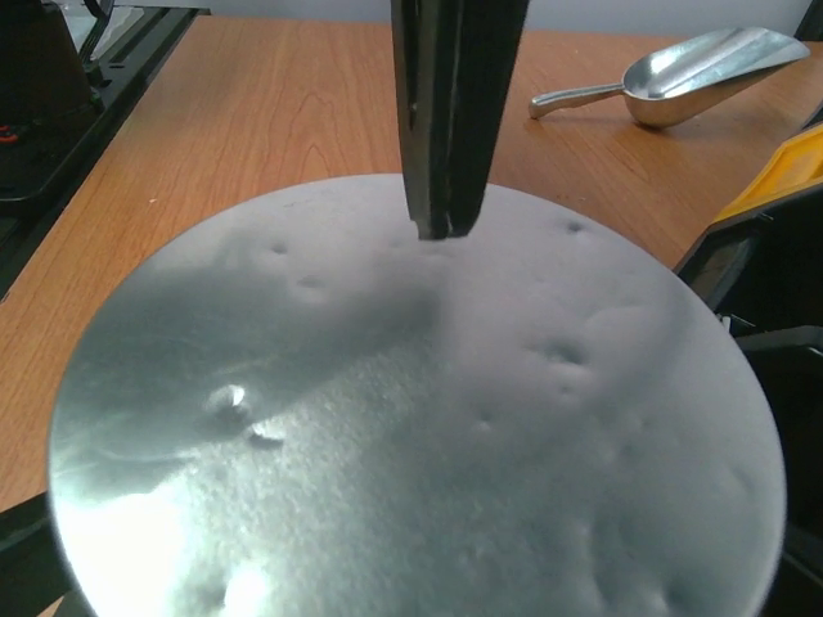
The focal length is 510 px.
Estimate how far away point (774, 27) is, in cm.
60.9
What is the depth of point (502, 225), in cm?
7.9
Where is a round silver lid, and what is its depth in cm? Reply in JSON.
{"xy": [324, 411], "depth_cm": 5.6}
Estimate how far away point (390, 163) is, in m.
0.303
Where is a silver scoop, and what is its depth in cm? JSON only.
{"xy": [682, 80], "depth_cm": 34.9}
